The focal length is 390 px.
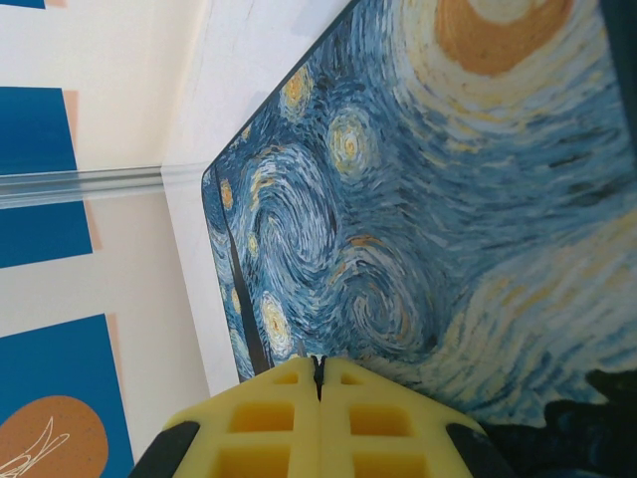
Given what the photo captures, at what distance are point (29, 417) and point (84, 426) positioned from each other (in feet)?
0.25

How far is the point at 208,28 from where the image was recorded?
0.36 m

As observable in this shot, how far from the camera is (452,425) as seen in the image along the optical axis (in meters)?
0.06

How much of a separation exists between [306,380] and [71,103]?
0.54 metres

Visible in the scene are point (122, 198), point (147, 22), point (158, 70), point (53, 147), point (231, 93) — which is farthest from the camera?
point (122, 198)

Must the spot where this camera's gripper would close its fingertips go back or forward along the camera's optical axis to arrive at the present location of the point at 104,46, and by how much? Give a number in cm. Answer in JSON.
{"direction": "forward", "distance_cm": 31.0}

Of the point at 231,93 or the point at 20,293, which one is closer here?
the point at 231,93

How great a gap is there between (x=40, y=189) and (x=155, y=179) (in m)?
0.18

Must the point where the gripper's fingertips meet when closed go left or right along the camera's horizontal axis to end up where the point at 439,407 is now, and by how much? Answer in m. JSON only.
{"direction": "right", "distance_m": 0.020}

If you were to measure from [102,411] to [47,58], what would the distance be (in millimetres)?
521

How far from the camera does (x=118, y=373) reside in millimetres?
647

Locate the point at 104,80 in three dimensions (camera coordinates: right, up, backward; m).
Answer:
(-0.250, 0.187, -0.455)

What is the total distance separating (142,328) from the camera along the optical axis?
678mm

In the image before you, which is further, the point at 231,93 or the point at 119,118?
the point at 119,118

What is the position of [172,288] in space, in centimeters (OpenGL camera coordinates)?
(-26.4, -9.0, -71.5)

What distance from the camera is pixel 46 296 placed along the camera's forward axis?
0.63 meters

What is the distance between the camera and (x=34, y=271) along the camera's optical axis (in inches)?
24.83

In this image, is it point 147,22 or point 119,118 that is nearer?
point 147,22

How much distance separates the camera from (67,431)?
599 millimetres

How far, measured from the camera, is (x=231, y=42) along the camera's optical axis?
32.2cm

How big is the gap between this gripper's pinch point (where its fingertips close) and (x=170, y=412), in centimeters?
67.7

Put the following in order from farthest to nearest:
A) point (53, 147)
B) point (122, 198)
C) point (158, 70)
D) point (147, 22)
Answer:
point (122, 198) > point (53, 147) > point (158, 70) > point (147, 22)

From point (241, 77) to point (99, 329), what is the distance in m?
0.53

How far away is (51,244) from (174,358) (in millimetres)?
282

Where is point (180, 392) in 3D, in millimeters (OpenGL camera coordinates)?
(-237, -268, -678)

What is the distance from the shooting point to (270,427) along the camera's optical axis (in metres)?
0.07

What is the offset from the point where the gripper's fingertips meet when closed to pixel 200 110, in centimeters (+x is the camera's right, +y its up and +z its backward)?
(-12.8, 17.4, -33.1)
